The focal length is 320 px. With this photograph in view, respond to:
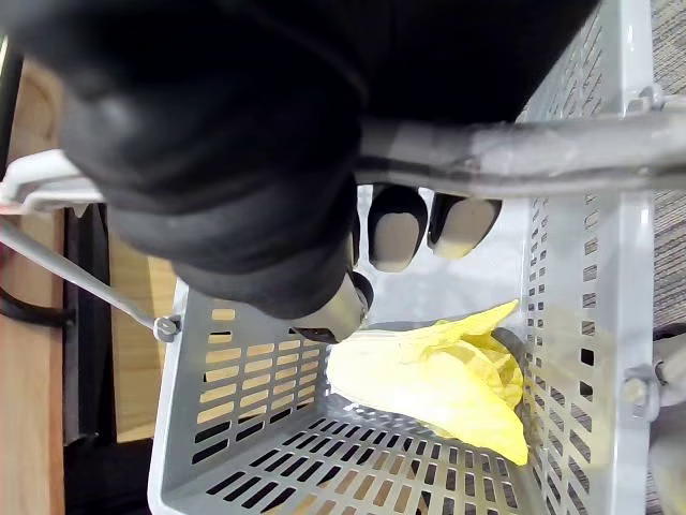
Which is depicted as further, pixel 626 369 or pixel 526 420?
pixel 526 420

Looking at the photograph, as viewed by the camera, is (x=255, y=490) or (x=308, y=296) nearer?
(x=308, y=296)

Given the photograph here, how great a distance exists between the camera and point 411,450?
291mm

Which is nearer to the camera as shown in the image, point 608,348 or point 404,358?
point 608,348

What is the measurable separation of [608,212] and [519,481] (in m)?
0.226

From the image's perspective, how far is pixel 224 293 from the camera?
0.230 ft

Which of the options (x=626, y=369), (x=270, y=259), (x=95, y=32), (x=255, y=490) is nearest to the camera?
(x=95, y=32)

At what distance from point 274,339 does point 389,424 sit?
5.89 inches

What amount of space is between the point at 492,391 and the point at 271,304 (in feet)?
0.854

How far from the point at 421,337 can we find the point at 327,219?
10.51 inches

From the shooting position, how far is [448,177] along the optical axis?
65 millimetres

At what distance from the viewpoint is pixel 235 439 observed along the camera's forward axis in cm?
27.5

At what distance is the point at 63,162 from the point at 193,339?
0.170 meters

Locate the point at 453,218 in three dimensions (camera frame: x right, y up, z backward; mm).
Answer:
(35, 15, -93)

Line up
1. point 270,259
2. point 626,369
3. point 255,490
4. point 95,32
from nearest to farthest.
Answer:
point 95,32 → point 270,259 → point 626,369 → point 255,490

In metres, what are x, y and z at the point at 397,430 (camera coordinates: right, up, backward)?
(0.063, -0.161, -0.324)

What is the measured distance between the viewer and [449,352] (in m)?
0.287

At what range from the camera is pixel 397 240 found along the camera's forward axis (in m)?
0.101

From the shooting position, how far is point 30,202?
3.84 inches

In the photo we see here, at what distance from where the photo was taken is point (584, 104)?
6.30 inches

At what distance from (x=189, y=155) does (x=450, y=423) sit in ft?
1.010

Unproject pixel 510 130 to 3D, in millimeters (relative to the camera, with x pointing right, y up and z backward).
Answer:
(33, 26, -61)

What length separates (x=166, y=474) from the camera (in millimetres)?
226
